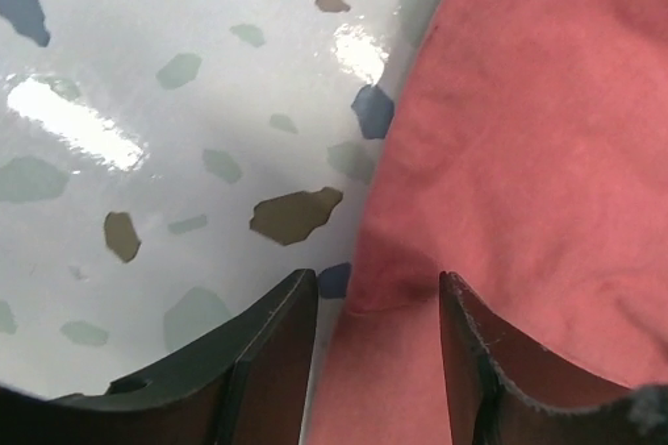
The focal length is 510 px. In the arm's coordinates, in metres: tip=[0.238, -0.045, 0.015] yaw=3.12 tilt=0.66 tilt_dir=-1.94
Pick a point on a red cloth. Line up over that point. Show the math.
Red cloth: pixel (601, 149)
Going straight down, the gripper lands at: (373, 278)
Gap right in the image ~ 0.077 m
Gap up in the image ~ 0.036 m
Image right, in the arm's axes = (cos(yaw), sin(yaw)) = (cos(3.12), sin(3.12)) = (-1.000, 0.022)
Image up, in the arm's axes = (-sin(yaw), cos(yaw)) = (-0.022, -1.000)
Move = gap right * image right + gap up * image up = 0.077 * (-1.000, 0.022) + 0.036 * (-0.022, -1.000) = (-0.078, -0.034) m
Goal = tip + move = (0.238, -0.045) + (-0.078, -0.034) = (0.160, -0.079) m
Length of the move = sqrt((-0.078)**2 + (-0.034)**2) = 0.085 m
Lined up already (within 0.02 m)? 0.085 >= 0.02, so no
